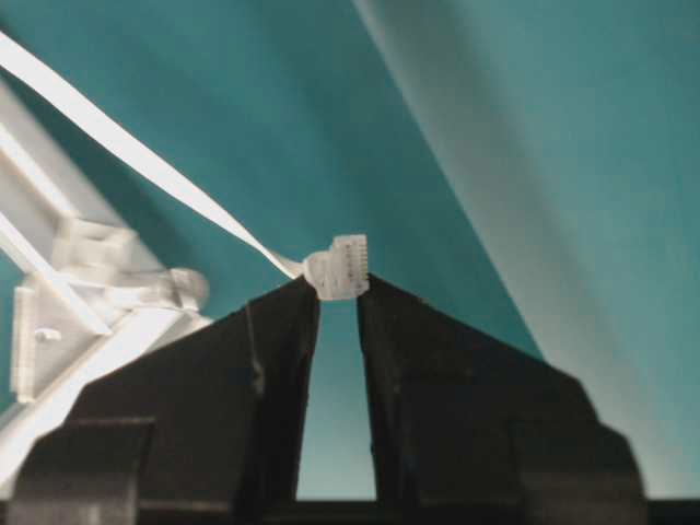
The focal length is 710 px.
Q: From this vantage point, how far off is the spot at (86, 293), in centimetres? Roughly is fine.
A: Close to 23 centimetres.
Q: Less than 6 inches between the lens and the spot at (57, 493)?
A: Yes.
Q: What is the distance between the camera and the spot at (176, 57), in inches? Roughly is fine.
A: Roughly 11 inches.
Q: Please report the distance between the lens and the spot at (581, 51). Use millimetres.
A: Looks like 289 millimetres.
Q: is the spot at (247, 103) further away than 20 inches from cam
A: No.
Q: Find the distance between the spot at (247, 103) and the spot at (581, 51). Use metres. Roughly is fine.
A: Close to 0.14 metres.
